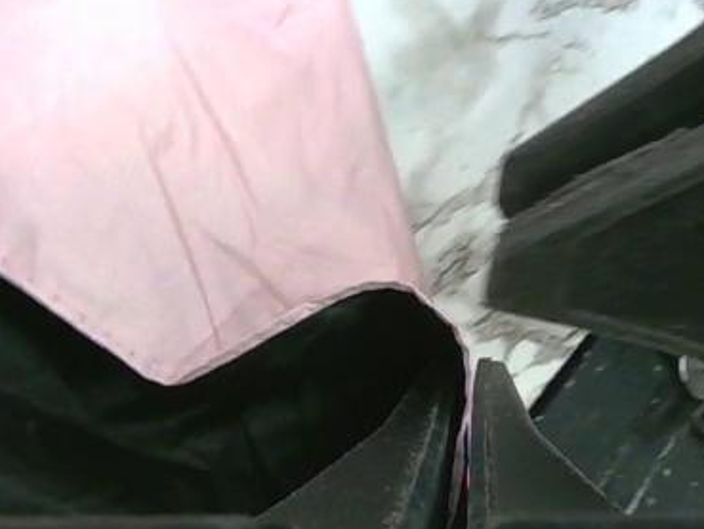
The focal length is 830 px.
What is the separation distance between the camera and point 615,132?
13.9cm

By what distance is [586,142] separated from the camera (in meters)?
0.141

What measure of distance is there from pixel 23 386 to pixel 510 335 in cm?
16.8

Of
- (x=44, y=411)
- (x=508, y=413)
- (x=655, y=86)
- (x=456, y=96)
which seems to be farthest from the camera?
(x=456, y=96)

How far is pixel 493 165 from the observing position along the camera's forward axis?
310 mm

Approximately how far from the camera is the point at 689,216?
0.116 meters

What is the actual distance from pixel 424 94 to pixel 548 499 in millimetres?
231

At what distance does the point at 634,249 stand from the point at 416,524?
2.45 inches

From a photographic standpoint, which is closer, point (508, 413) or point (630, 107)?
point (508, 413)

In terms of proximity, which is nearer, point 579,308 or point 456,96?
point 579,308

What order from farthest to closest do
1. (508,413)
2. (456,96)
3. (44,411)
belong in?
(456,96) → (44,411) → (508,413)

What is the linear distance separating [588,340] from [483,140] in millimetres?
96

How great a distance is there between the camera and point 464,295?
299mm

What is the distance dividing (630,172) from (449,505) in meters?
0.055

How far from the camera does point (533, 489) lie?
0.085 m

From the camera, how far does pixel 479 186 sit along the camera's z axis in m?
0.306

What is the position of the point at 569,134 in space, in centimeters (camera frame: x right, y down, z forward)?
(3.9, -2.3, 14.3)

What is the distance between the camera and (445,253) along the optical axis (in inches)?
11.63

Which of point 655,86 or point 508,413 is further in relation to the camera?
point 655,86

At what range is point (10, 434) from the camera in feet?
0.669

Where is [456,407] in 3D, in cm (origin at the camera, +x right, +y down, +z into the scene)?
(1.5, 2.1, 11.9)

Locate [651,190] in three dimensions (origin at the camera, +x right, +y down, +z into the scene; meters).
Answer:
(0.043, -0.011, 0.113)
